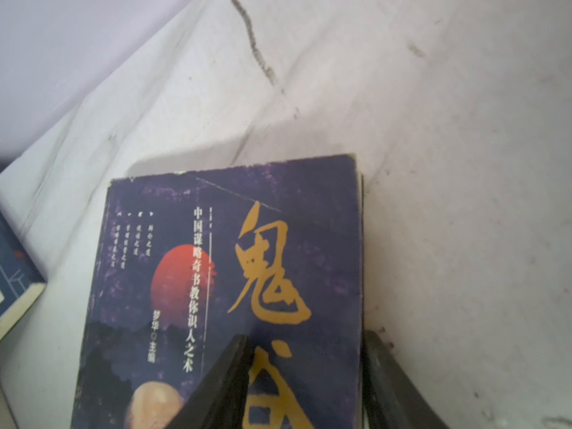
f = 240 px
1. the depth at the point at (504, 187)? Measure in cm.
8.4 centimeters
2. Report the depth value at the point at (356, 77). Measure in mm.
112 millimeters
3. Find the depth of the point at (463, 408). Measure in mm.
82 millimeters
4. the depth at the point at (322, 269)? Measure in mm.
88 millimeters
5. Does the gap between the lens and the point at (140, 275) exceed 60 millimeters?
yes
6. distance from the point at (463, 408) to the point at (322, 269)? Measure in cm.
6.7 centimeters
